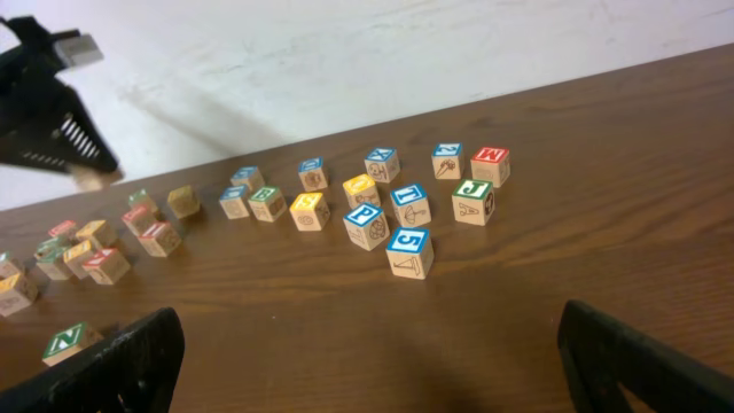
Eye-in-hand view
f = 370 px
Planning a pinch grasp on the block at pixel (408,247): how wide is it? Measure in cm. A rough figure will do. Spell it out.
Four centimetres

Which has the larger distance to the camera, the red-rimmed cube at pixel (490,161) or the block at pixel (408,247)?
The red-rimmed cube

